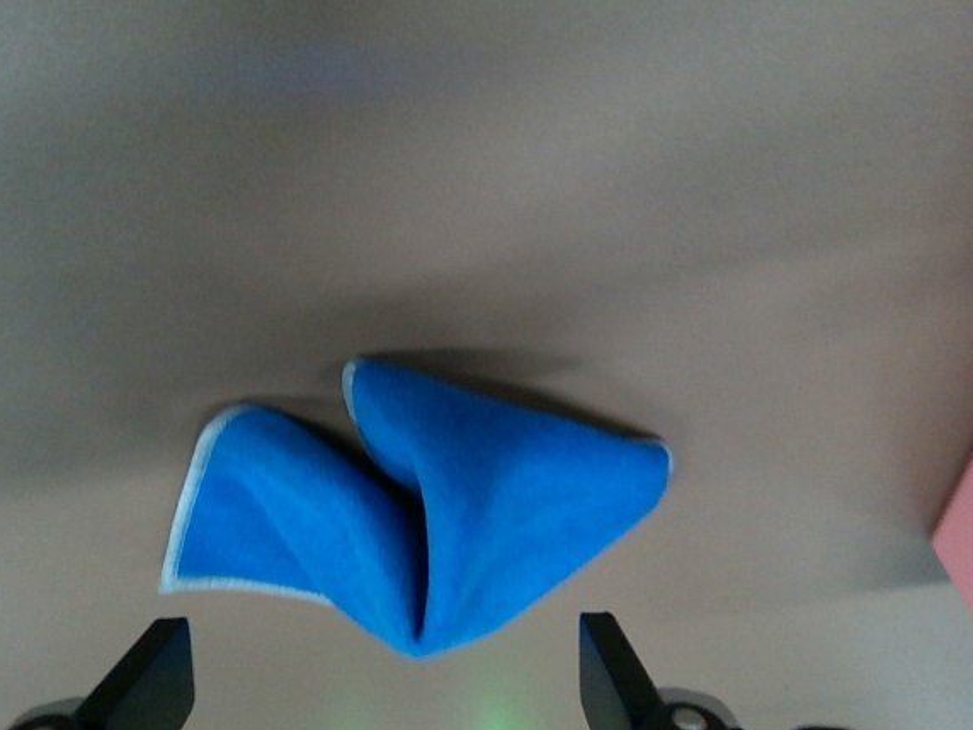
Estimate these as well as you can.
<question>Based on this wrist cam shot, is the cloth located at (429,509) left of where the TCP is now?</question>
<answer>No.</answer>
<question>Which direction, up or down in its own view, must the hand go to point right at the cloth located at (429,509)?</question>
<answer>up</answer>
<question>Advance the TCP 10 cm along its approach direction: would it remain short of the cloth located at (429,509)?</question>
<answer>No.</answer>
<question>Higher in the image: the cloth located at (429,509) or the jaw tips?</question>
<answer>The cloth located at (429,509).</answer>
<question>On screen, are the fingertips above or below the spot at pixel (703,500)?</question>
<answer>Below.</answer>
